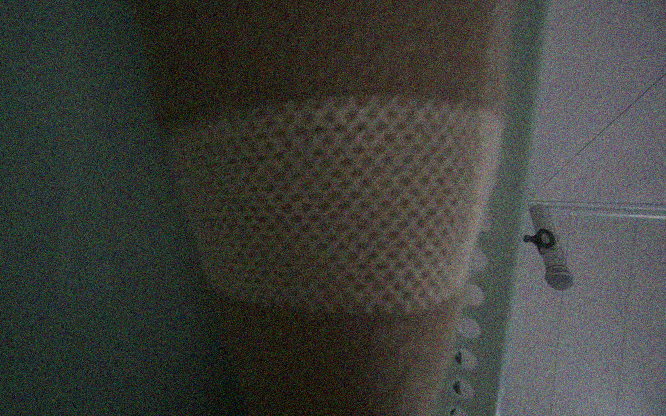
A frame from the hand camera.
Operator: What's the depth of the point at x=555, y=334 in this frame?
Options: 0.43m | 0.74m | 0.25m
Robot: 0.74m
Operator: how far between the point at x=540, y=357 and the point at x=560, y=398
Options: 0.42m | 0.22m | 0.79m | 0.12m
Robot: 0.12m
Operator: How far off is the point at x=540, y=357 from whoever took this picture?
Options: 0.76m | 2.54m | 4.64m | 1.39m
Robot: 0.76m
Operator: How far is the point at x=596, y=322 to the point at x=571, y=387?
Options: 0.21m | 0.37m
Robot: 0.21m
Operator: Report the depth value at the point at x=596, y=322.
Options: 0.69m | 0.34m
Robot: 0.69m
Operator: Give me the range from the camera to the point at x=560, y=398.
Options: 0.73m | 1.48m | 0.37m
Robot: 0.73m
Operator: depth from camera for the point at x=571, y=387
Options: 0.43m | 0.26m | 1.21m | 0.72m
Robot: 0.72m
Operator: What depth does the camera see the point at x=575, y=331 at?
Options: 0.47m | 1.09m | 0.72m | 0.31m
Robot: 0.72m
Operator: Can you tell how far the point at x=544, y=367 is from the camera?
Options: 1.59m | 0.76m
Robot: 0.76m
